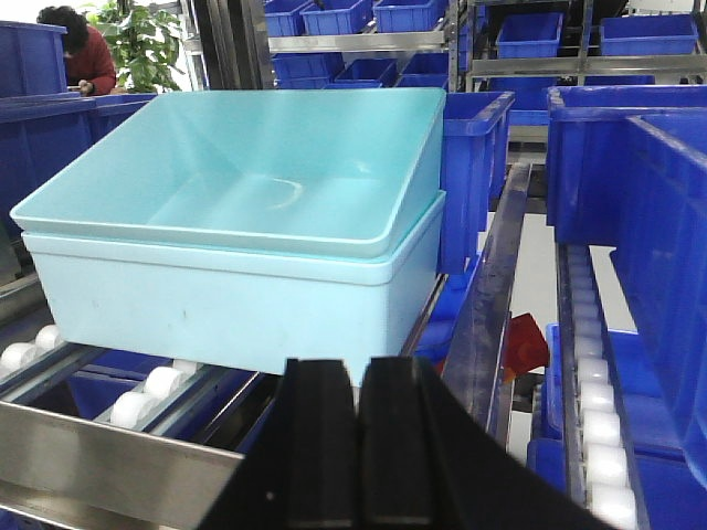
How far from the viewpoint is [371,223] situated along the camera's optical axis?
51.0 cm

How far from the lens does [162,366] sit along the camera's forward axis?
18.76 inches

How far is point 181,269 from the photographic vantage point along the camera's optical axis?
408 millimetres

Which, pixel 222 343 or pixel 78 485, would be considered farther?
pixel 222 343

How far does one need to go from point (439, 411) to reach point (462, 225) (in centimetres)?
49.4

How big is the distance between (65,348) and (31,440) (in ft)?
0.413

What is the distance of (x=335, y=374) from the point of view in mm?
111

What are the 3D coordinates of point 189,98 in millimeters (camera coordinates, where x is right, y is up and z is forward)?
(-178, 161, 594)

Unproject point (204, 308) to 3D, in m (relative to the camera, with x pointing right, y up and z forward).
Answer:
(-0.114, -0.047, 0.416)

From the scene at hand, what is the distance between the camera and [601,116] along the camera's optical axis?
24.82 inches

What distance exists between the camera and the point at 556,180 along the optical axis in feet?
2.316

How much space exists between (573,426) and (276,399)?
0.332 m

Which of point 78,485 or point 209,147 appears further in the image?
point 209,147

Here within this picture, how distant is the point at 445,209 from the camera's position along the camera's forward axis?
1.869 feet

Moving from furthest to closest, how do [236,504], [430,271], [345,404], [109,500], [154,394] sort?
[430,271] > [154,394] > [109,500] > [345,404] > [236,504]

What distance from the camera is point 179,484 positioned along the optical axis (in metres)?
0.323

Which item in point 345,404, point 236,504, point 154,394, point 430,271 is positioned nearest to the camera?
point 236,504

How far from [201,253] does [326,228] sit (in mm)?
165

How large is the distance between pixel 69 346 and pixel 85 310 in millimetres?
45

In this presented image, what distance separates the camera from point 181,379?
43.1 cm

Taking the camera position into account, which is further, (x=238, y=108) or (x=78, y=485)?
(x=238, y=108)

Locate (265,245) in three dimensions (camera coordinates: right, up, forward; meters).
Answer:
(-0.060, 0.001, 0.371)

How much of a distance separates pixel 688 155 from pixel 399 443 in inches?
14.55
